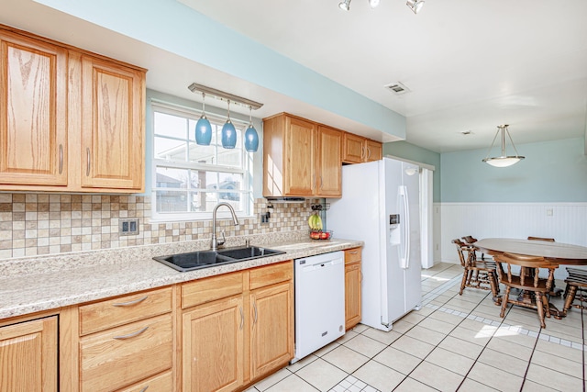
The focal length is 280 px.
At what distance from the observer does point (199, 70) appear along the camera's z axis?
1.76m

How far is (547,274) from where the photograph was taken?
16.0 feet

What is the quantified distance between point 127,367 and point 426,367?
2.11 metres

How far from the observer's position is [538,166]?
5.05m

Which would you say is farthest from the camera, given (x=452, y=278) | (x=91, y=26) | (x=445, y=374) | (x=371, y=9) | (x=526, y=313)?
(x=452, y=278)

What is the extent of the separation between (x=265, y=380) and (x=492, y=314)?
111 inches

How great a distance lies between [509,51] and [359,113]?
1.24 m

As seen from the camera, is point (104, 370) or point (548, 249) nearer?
point (104, 370)

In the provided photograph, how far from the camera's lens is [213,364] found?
1734 mm

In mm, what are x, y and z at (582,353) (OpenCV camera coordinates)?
(2490, 1357, 2385)

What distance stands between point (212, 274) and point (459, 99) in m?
3.10

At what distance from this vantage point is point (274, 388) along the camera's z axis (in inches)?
76.7

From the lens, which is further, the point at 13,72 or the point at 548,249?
the point at 548,249

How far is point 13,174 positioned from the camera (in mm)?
1343

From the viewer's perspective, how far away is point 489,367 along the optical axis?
86.7 inches

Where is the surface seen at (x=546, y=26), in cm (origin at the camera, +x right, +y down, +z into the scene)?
(163, -110, 179)

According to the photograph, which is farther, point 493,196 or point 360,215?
point 493,196

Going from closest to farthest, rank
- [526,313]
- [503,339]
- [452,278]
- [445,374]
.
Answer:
[445,374]
[503,339]
[526,313]
[452,278]

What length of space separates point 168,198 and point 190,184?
22 cm

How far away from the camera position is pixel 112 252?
1.86m

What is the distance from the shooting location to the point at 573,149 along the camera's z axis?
473 centimetres

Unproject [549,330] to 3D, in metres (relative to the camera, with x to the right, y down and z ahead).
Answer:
(2.62, 1.37, 2.84)

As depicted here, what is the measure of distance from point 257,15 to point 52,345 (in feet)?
6.61
